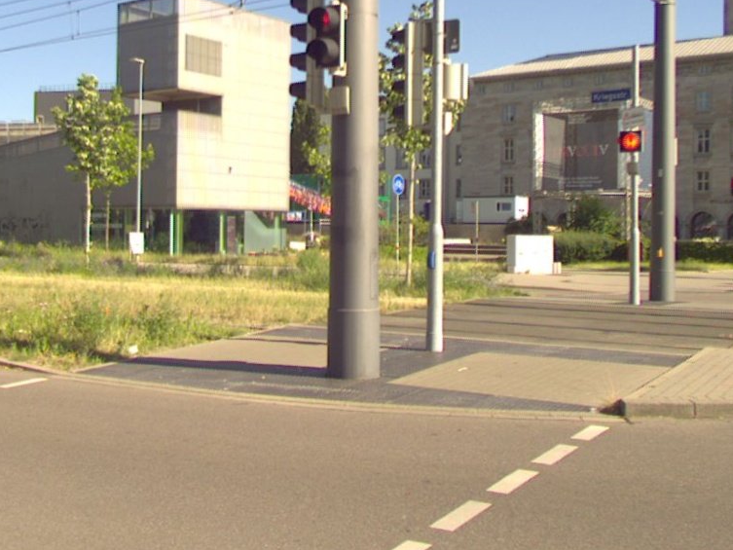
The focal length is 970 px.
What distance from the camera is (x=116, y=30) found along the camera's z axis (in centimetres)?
5073

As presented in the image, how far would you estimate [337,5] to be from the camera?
8146 millimetres

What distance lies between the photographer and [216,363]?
965cm

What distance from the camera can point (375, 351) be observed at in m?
8.64

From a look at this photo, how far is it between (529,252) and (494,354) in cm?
2749

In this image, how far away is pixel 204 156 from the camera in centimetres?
5041

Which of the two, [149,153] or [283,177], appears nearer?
[149,153]

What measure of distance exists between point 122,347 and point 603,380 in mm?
4981

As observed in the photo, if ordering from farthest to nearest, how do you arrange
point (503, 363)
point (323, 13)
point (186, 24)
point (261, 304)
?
point (186, 24), point (261, 304), point (503, 363), point (323, 13)

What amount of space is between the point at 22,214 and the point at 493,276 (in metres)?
40.9

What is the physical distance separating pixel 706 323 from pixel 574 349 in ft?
15.8

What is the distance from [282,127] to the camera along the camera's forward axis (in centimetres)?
5602

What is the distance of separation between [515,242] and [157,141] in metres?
21.5

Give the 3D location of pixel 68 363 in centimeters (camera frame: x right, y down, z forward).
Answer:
(-300, 87, 955)

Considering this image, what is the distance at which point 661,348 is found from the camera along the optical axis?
11.3 metres

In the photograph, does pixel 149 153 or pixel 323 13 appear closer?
pixel 323 13

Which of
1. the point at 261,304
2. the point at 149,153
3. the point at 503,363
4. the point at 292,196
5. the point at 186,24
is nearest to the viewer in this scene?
the point at 503,363

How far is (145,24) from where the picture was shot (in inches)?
1949

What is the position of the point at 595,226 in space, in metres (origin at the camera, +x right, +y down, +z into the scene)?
(12.15, -2.63, 54.59)

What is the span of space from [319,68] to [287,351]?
10.9 feet

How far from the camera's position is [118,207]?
167 ft

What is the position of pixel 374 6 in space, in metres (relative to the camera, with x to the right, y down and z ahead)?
(0.06, -2.29, 8.47)

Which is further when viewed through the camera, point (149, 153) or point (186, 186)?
point (186, 186)
